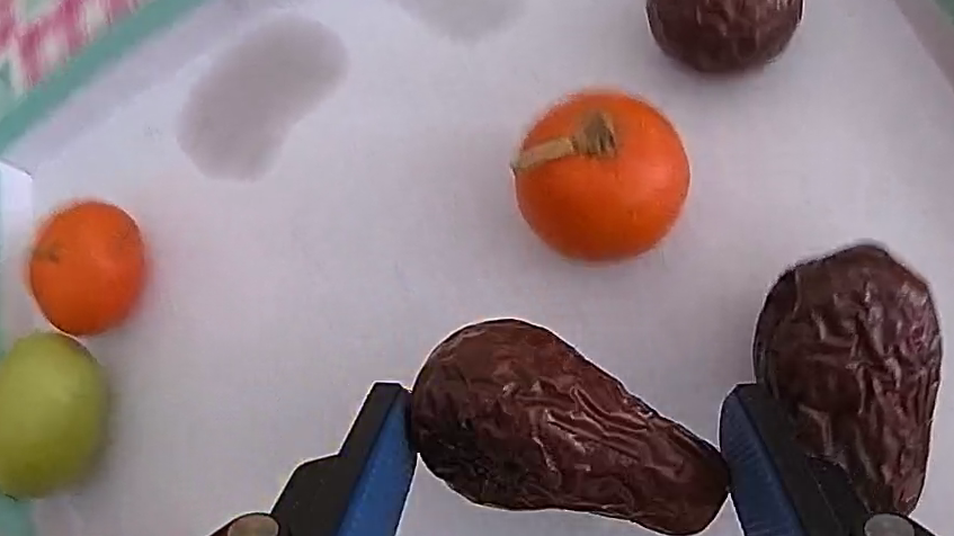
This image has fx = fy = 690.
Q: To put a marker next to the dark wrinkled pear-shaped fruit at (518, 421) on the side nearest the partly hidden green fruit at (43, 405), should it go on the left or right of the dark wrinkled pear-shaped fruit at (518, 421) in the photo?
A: Left.
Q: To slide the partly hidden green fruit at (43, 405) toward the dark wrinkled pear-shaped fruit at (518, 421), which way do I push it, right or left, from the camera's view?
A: Right.
